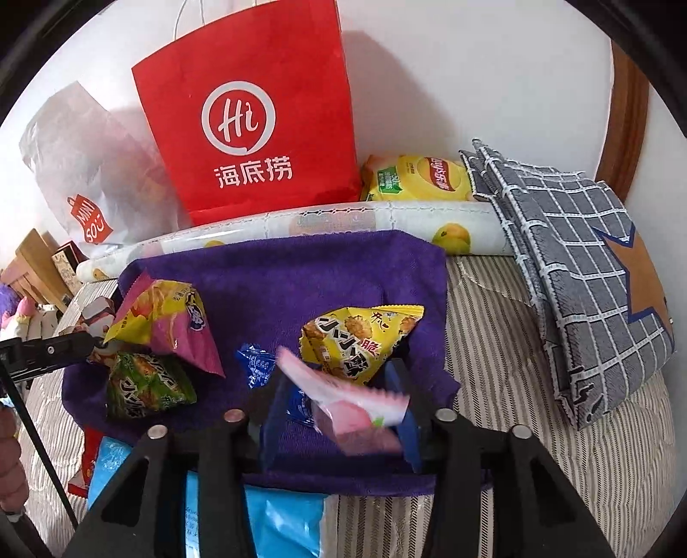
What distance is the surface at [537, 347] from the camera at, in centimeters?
18.1 centimeters.

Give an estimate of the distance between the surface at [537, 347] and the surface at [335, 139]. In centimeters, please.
26.7 centimeters.

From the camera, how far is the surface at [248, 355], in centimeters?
14.2 centimeters.

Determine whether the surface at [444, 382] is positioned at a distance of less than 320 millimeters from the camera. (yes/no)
Yes.

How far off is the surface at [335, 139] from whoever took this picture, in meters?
0.220 meters.

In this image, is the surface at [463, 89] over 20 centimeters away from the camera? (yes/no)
Yes.

